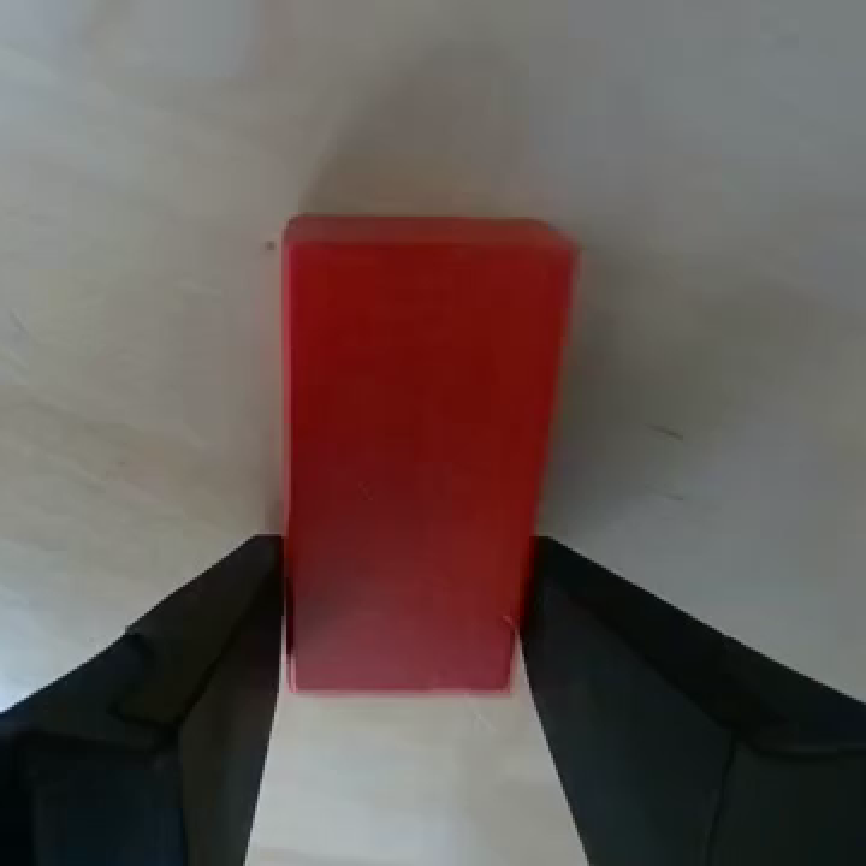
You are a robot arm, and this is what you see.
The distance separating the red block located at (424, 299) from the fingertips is 4 centimeters.
